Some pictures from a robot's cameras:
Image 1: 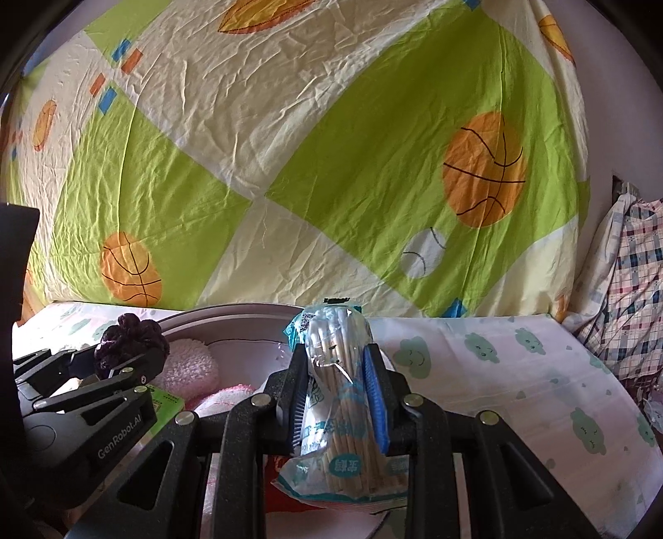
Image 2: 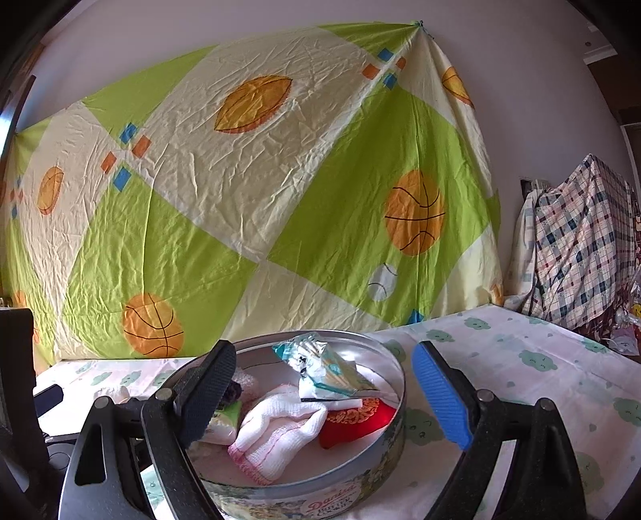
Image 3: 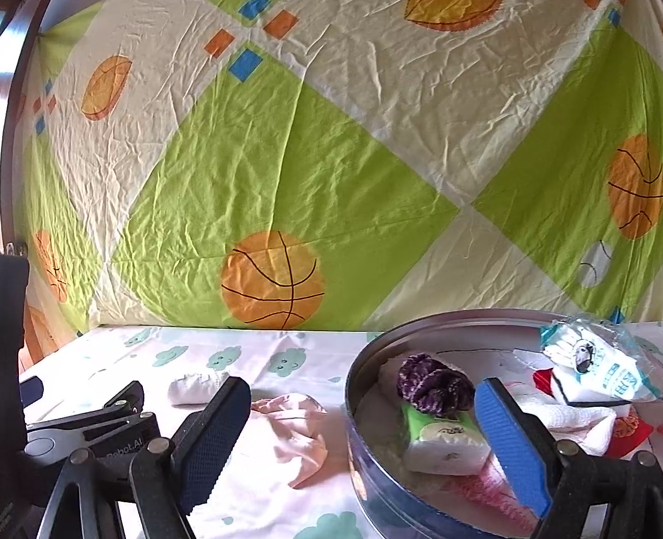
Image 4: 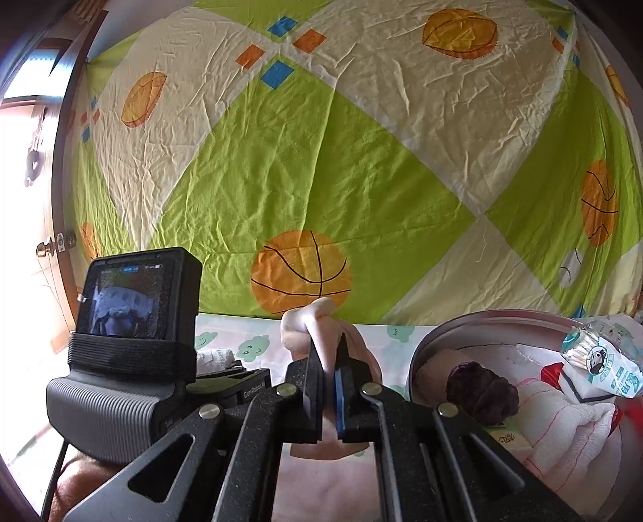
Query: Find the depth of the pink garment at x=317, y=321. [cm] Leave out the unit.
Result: 11.2
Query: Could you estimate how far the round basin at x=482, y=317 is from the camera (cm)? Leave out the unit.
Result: 23.7
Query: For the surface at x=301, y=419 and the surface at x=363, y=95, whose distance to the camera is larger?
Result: surface at x=363, y=95
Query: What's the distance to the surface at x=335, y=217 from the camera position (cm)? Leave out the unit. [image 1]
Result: 31.2
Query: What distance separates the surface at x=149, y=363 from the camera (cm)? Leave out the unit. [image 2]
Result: 39.6
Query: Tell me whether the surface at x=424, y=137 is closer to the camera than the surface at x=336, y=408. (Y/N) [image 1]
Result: N.
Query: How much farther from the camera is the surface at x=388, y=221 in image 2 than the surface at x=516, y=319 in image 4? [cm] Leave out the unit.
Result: 20.3
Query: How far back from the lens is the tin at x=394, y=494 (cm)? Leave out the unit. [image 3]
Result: 11.3
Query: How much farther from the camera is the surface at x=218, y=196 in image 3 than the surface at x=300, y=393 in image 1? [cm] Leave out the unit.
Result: 29.2
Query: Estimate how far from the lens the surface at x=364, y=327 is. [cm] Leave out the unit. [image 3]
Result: 42.7
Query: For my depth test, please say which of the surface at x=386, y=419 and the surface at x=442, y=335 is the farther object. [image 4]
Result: surface at x=442, y=335
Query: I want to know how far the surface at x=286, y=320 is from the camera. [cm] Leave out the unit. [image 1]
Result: 26.8
